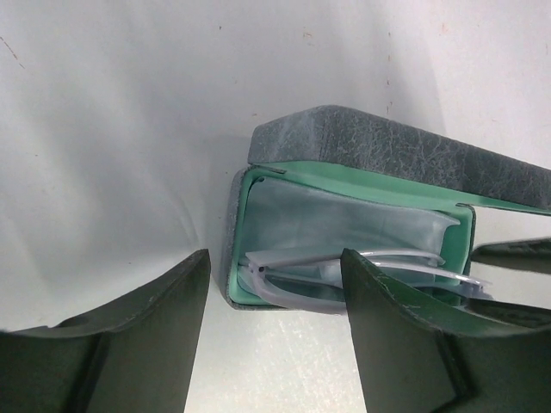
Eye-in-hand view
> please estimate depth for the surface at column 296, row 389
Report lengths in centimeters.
Approx. 18.6 centimetres.
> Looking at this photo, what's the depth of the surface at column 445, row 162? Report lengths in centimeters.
Approx. 11.7 centimetres.
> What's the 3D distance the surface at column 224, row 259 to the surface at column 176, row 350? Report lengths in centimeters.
Approx. 6.7 centimetres.
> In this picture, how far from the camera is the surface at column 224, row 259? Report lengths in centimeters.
Approx. 16.6 centimetres.
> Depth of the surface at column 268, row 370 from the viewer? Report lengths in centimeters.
Approx. 17.8 centimetres.
